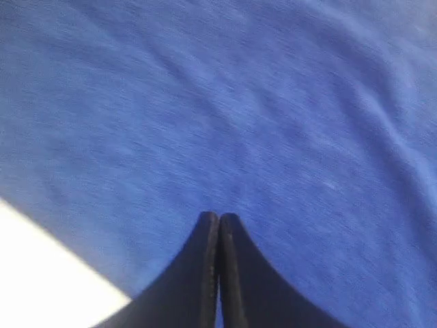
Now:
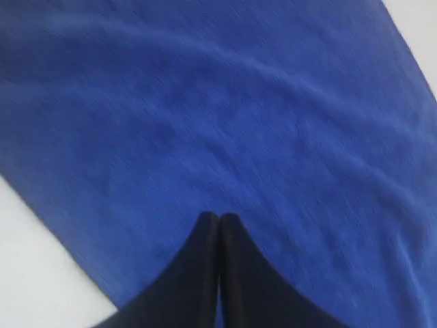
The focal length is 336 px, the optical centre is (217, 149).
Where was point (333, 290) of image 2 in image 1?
[286, 163]
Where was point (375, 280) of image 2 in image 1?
[340, 144]
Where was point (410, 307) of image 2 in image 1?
[392, 169]
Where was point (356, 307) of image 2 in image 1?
[319, 178]
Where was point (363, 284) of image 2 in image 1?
[324, 151]
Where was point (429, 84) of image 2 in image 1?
out of view
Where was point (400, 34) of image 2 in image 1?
out of view
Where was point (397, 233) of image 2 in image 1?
[358, 84]
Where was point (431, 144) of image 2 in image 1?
out of view
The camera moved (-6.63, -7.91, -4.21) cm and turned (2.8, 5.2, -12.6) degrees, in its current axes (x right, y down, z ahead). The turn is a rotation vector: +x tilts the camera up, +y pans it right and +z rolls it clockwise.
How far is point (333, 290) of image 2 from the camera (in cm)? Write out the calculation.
Match in image 1: (286, 163)
Lens distortion: small
Without the rotation = (286, 163) rotated by (-2.8, -5.2, 12.6) degrees = (249, 190)
Disparity in y = 190 − 290 = -100 px
Pixels from centre = 190 − 149 = 41 px
Depth = (focal length × move down − pixels from centre × move ahead) / disparity = (336 × (-7.91) − 41 × (-4.21)) / (-100) = (-2657.76 − (-172.61)) / (-100) = -2485.15 / (-100) = 24.9 cm
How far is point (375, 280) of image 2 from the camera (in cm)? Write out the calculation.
Match in image 1: (340, 144)
Lens distortion: small
Without the rotation = (340, 144) rotated by (-2.8, -5.2, 12.6) degrees = (303, 183)
Disparity in y = 183 − 280 = -97 px
Pixels from centre = 183 − 149 = 34 px
Depth = (focal length × move down − pixels from centre × move ahead) / disparity = (336 × (-7.91) − 34 × (-4.21)) / (-97) = (-2657.76 − (-143.14)) / (-97) = -2514.62 / (-97) = 25.9 cm
